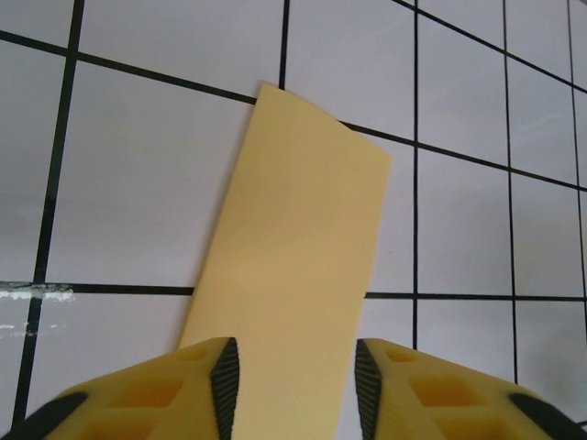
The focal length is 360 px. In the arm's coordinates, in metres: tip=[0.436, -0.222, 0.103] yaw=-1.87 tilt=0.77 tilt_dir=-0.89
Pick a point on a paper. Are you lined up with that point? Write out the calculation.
Paper: at (293, 266)
Spot straight below the gripper: (208, 320)
Offset right in the picture ≈ 0.045 m
Offset up in the picture ≈ 0.025 m
Picture right, in the arm's axes = (cos(yaw), sin(yaw)) = (cos(-1.87), sin(-1.87)) = (-0.295, -0.956)
Picture up, in the arm's axes = (-sin(yaw), cos(yaw)) = (0.956, -0.295)
Move = offset right · picture right + offset up · picture up = 0.045 · (-0.295, -0.956) + 0.025 · (0.956, -0.295) = (0.011, -0.050) m
Target = tip + move = (0.436, -0.222) + (0.011, -0.050) = (0.447, -0.272) m
Distance to move = √(0.011² + (-0.050)²) = 0.051 m
Lined up (within 0.02 m)? 0.051 ≥ 0.02, so no
